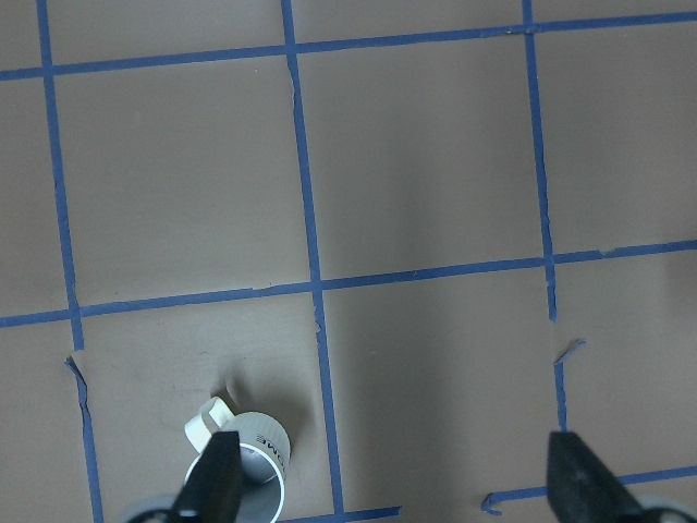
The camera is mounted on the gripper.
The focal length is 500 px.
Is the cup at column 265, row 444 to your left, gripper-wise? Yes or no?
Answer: yes
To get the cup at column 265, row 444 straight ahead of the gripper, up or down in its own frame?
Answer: down
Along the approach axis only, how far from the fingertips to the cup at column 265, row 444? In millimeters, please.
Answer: 265
